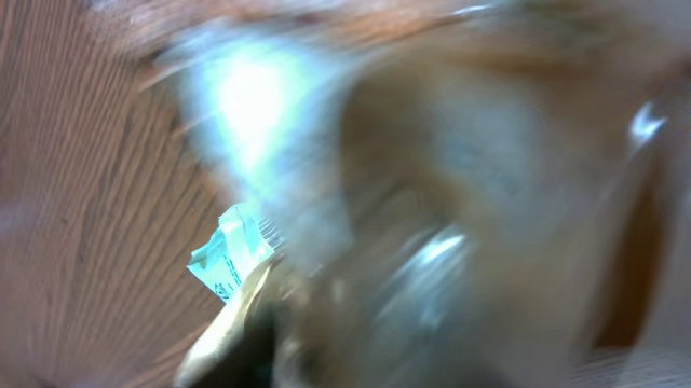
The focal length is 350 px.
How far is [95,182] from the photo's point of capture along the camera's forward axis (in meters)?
0.234

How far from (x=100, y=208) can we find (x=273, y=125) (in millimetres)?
163

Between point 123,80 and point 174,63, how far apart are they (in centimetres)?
4.0

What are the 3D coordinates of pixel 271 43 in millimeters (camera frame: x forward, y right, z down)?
(151, -31, -65)

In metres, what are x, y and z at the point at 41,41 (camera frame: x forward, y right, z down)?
(0.201, -0.174, -0.087)

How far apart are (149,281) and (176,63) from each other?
16.7 centimetres

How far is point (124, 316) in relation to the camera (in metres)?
0.294

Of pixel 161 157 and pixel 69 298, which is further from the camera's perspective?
pixel 69 298

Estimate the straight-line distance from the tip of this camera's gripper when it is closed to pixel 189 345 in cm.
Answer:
22.6

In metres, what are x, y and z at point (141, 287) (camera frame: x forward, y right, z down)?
(0.263, -0.151, 0.072)

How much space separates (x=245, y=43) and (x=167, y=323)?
22.3cm

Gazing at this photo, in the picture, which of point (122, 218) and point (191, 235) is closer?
point (191, 235)

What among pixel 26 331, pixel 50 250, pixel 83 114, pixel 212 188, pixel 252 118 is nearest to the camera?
pixel 252 118

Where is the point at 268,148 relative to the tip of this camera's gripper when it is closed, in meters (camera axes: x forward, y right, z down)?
(0.076, -0.036, -0.056)

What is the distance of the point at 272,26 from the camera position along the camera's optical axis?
0.149 m

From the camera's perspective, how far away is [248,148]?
6.85 inches

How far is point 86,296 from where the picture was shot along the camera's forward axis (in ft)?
1.010

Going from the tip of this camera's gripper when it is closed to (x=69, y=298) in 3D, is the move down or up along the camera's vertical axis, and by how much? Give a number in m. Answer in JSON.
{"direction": "down", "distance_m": 0.064}

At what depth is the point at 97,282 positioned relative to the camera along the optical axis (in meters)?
0.290

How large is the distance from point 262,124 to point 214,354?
0.120 m

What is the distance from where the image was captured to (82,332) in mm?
344

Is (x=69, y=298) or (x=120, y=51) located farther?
(x=69, y=298)

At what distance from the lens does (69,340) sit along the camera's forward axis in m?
0.366

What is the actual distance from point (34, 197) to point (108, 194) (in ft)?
0.325

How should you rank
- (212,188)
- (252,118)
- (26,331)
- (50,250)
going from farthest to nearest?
1. (26,331)
2. (50,250)
3. (212,188)
4. (252,118)

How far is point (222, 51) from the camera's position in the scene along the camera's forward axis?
158 millimetres
